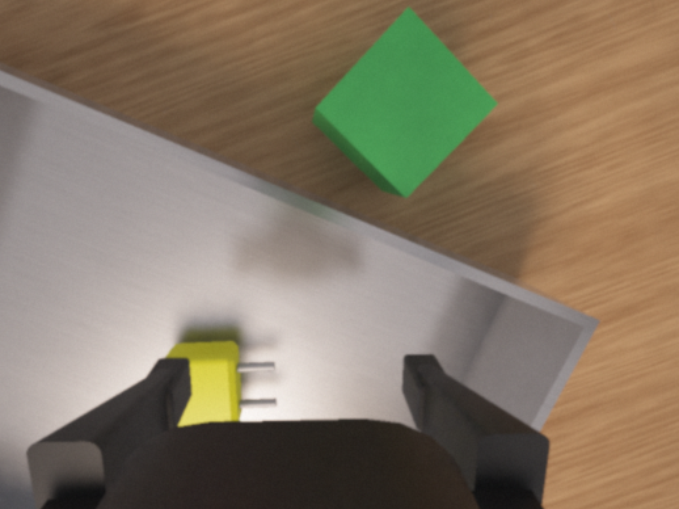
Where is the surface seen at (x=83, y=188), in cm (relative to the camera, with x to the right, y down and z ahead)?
(-11.9, -3.1, 18.9)

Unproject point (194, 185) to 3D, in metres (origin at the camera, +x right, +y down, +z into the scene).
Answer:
(-0.068, -0.032, 0.194)

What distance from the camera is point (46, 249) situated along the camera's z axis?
0.19 meters

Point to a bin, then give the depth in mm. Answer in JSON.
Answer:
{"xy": [133, 270], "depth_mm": 199}

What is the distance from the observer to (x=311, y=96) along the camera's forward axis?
0.636 ft

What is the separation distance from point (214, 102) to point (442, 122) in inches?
4.06

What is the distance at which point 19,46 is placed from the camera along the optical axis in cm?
17.7

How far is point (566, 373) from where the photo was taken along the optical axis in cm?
16.7

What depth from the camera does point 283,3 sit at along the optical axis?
0.606ft

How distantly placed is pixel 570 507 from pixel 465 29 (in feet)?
0.85

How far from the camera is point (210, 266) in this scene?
202mm

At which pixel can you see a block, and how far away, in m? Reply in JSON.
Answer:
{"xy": [403, 106], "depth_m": 0.153}

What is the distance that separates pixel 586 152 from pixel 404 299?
4.43 inches

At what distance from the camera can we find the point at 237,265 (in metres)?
0.20

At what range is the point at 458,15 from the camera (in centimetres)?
19.3

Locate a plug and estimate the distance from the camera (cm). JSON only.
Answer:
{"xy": [218, 382], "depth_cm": 19.3}
